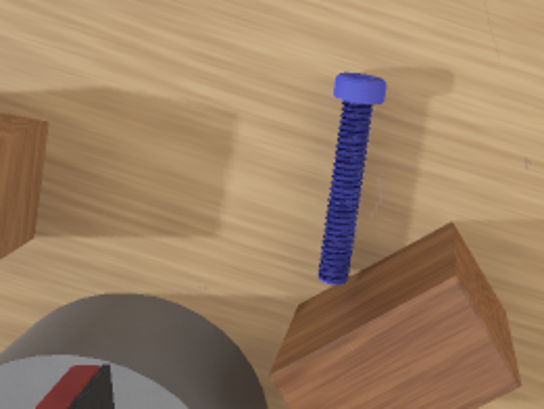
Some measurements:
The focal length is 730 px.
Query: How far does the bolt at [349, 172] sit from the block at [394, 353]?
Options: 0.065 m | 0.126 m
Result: 0.065 m
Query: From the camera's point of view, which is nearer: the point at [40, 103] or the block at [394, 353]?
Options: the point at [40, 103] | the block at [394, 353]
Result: the block at [394, 353]
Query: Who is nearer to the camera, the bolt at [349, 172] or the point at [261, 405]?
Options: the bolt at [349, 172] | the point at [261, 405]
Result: the bolt at [349, 172]
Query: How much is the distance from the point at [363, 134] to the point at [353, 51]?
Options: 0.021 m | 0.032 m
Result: 0.032 m
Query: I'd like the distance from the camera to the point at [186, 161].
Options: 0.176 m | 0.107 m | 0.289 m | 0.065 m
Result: 0.289 m
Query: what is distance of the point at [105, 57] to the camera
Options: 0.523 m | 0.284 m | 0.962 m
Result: 0.284 m
